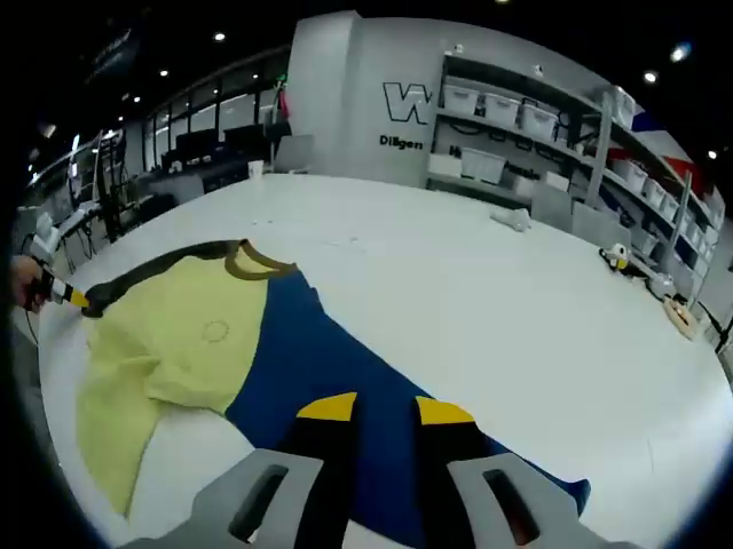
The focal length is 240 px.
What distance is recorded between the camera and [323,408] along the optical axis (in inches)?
3.47

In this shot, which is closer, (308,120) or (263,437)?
(263,437)

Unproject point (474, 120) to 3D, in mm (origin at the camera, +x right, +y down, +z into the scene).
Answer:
(725, -1277, 1440)

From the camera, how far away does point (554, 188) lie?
149.1 centimetres

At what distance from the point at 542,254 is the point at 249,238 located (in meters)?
0.662

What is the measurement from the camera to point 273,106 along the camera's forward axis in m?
1.867

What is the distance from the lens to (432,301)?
0.998 ft

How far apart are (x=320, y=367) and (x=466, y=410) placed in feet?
0.440

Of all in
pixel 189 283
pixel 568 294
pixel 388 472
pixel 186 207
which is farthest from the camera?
pixel 186 207

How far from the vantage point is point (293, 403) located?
0.169 meters

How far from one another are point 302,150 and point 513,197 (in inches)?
77.55

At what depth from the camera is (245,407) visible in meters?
0.152

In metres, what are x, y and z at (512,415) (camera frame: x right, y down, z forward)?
(0.120, 0.117, 0.173)

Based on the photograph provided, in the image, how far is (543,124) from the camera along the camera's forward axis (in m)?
1.267

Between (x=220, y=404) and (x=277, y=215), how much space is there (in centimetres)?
45.9

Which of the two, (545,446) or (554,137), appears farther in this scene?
(554,137)

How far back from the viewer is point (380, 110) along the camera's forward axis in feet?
6.772

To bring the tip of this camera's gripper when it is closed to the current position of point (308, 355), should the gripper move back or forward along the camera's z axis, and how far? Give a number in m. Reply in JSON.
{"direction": "forward", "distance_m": 0.084}

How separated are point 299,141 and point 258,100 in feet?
6.284

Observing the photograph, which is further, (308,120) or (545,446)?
(308,120)

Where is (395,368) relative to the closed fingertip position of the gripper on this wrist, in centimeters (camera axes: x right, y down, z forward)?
(0.3, 2.0, 8.6)

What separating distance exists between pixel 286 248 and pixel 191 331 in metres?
0.214

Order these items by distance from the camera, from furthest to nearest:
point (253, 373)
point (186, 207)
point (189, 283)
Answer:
point (186, 207), point (189, 283), point (253, 373)

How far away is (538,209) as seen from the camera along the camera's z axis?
1.530 m

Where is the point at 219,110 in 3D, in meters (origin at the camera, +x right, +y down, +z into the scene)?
(-2.836, -3.110, 2.684)

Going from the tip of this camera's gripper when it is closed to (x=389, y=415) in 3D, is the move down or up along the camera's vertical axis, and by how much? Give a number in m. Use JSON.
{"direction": "down", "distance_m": 0.047}

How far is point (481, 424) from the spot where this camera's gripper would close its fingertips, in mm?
104
